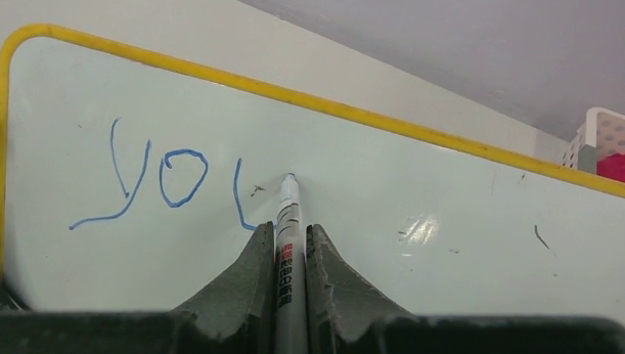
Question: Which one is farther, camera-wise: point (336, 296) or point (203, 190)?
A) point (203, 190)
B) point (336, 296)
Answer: A

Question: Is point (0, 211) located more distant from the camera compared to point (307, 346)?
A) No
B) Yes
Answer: B

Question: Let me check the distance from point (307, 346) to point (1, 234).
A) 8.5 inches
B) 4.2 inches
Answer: A

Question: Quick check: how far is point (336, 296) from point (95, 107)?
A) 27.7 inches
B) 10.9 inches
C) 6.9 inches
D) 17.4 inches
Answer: C

